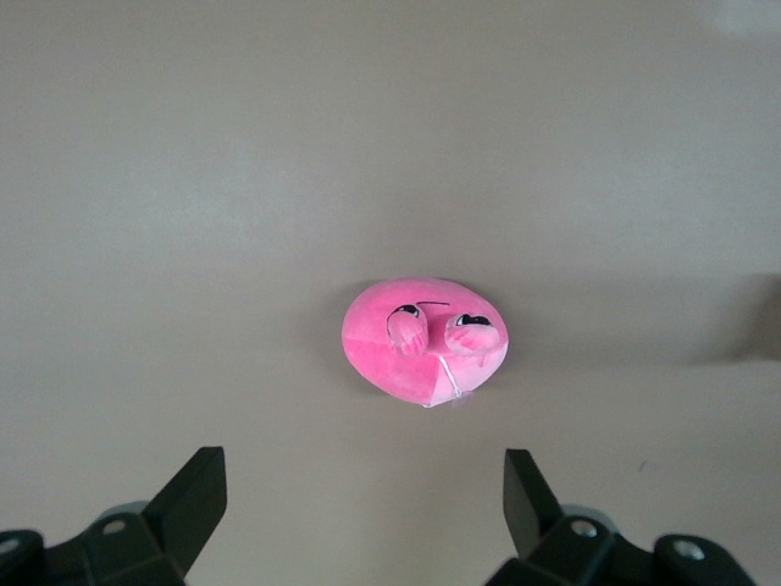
Prompt: check: width of the bright pink toy < 25 centimetres? Reply YES or NO.
Response: YES

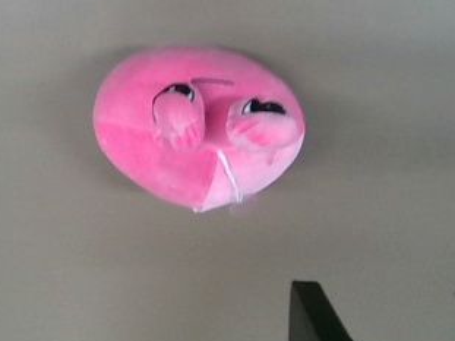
Prompt: check: width of the pink toy < 10 centimetres? Reply YES or NO.
Response: NO

